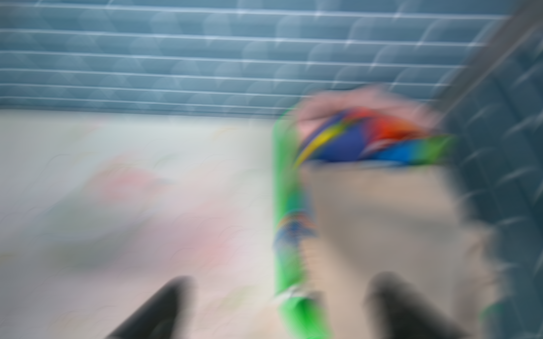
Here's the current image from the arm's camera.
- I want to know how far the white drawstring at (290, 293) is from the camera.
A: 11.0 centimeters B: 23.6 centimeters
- B
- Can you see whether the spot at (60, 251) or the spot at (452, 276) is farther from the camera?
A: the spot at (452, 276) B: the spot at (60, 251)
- B
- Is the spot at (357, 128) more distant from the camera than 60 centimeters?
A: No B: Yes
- A
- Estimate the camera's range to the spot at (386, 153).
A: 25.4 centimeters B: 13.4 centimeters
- A
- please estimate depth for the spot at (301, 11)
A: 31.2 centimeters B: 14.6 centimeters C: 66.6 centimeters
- A
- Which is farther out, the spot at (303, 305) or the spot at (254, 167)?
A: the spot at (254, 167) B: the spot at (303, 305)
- A
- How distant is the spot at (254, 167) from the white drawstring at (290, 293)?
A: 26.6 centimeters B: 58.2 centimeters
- A
